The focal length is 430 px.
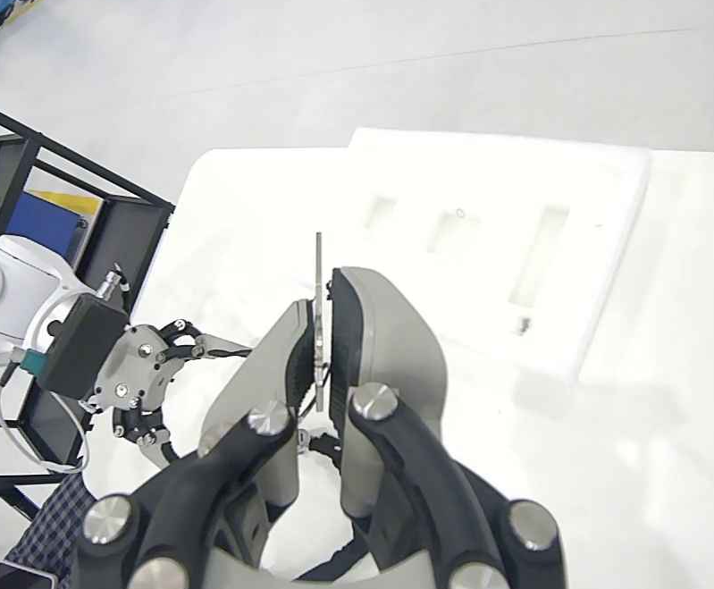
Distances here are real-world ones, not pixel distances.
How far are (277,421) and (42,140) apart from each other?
46.02 inches

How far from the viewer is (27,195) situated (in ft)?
6.254

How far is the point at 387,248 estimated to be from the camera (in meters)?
0.461

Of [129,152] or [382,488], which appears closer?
[382,488]

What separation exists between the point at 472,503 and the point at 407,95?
1.457 metres

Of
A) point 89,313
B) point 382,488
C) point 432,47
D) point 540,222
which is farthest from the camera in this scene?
point 432,47

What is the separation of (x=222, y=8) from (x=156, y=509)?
9.021ft

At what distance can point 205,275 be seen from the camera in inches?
25.38

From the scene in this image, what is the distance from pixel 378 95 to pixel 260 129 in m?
0.547

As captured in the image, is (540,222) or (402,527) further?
(540,222)

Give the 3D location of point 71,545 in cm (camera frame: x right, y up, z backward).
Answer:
(-52.6, -46.1, -72.2)

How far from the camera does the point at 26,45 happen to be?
4052mm

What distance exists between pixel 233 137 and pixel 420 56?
0.847 m

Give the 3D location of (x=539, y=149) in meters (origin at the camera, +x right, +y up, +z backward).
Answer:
(0.166, 0.134, -0.402)

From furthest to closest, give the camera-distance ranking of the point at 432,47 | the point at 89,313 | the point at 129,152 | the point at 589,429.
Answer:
the point at 129,152 > the point at 432,47 > the point at 589,429 > the point at 89,313

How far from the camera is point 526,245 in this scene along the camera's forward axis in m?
0.393

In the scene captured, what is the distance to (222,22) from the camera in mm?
2170

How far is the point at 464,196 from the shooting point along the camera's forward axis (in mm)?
435

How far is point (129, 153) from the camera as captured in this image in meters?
2.262

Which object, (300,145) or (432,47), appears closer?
(432,47)

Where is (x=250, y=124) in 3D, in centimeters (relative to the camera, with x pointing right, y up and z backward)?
(-45.9, 70.5, -175.8)

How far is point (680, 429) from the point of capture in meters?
0.325

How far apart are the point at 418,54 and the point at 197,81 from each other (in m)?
1.282
